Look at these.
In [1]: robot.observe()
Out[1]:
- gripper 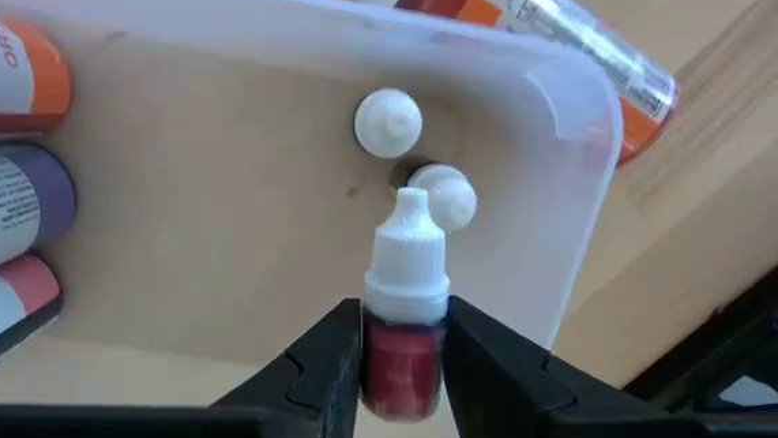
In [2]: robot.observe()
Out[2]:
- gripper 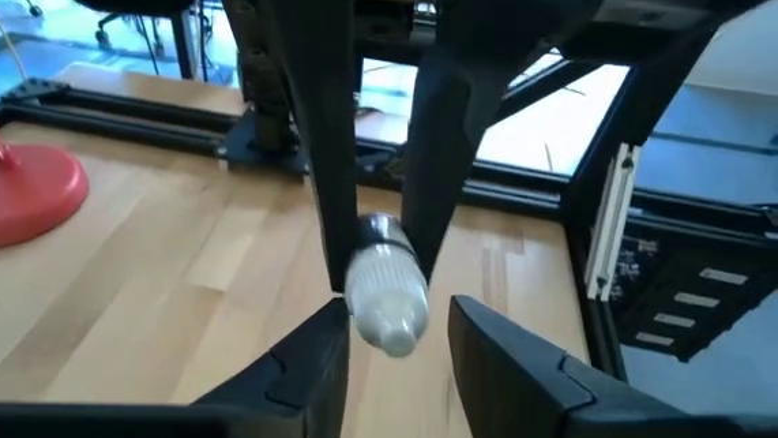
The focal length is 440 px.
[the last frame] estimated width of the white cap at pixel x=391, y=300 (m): 0.017
